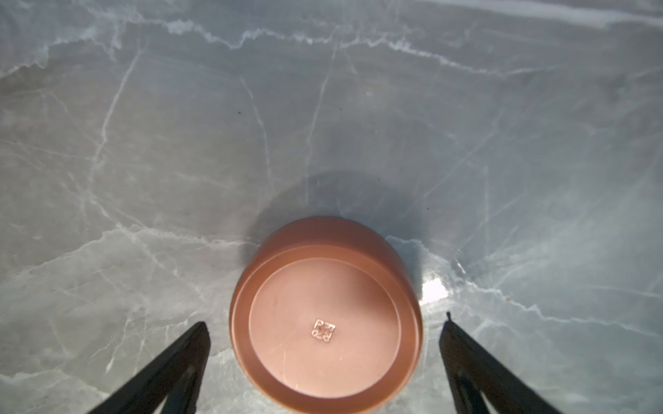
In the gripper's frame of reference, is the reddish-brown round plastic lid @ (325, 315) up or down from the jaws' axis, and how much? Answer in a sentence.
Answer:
The up/down move of the end effector in its own frame that lines it up with the reddish-brown round plastic lid @ (325, 315) is 0.5 cm up.
